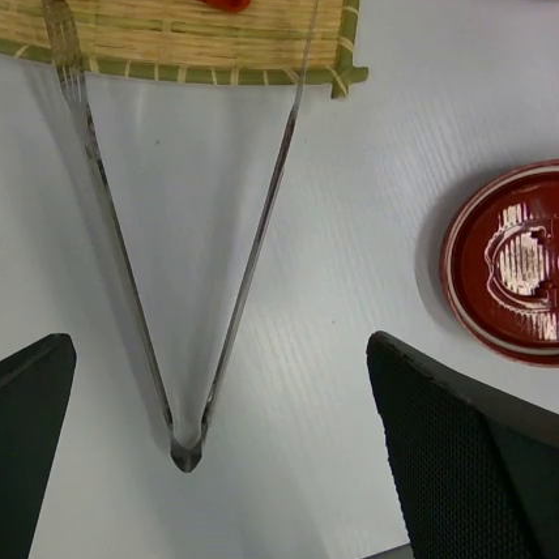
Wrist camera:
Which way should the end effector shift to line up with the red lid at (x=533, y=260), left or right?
Right

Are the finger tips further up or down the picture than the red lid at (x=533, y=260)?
Down

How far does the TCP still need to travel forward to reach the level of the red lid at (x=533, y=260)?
117 millimetres

